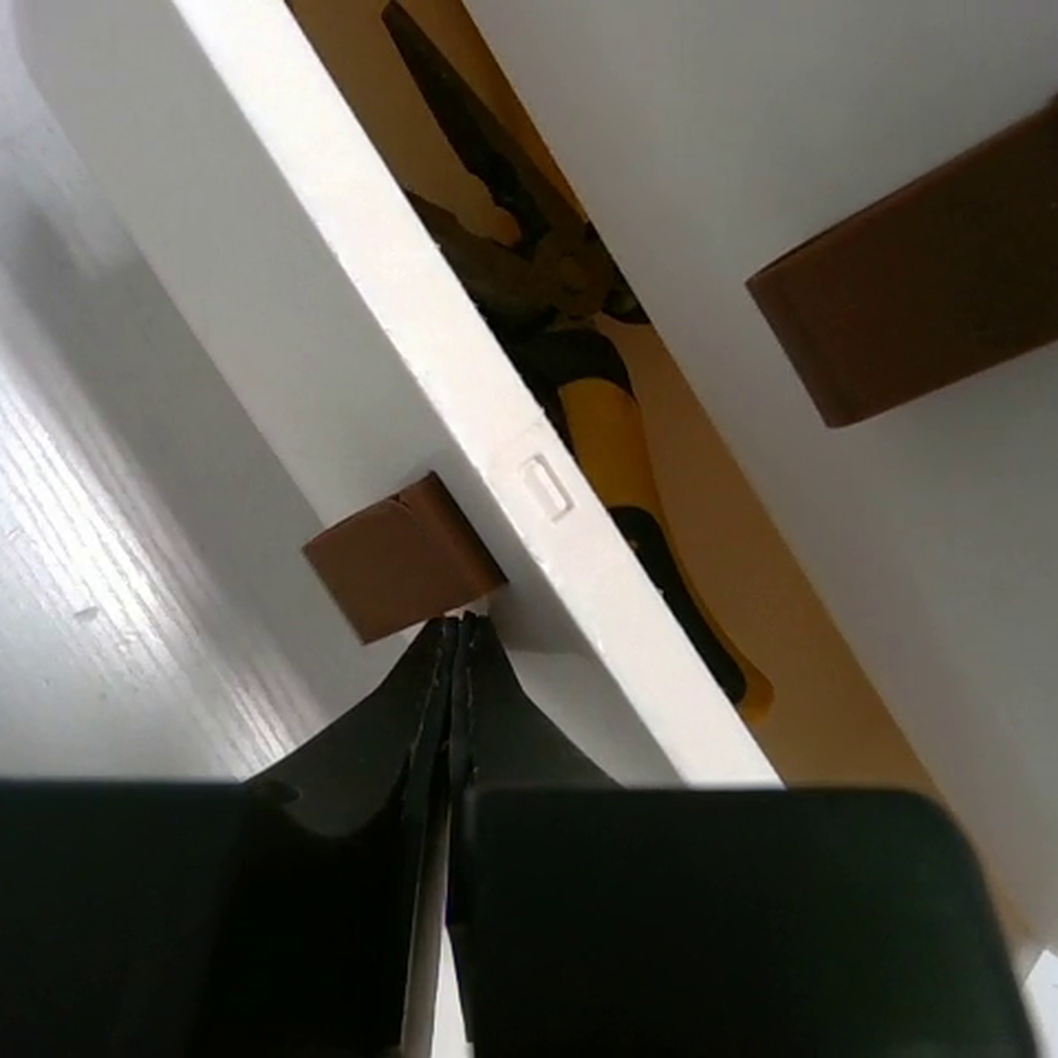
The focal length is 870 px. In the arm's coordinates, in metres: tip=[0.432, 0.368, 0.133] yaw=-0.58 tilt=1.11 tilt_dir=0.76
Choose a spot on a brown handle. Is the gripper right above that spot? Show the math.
Brown handle: at (397, 556)
Where the gripper would land: (460, 638)
Offset right in the image ≈ -0.018 m
Offset up in the image ≈ 0.011 m
Image right, in the arm's axes = (cos(yaw), sin(yaw)) = (cos(-0.58), sin(-0.58)) = (0.836, -0.548)
Image up, in the arm's axes = (-sin(yaw), cos(yaw)) = (0.548, 0.836)
Move = offset right × image right + offset up × image up = -0.018 × (0.836, -0.548) + 0.011 × (0.548, 0.836) = (-0.009, 0.019) m
Goal = tip + move = (0.432, 0.368) + (-0.009, 0.019) = (0.423, 0.387) m
Length of the move = √((-0.009)² + 0.019²) = 0.021 m
Lined up (within 0.02 m)? 0.021 ≥ 0.02, so no
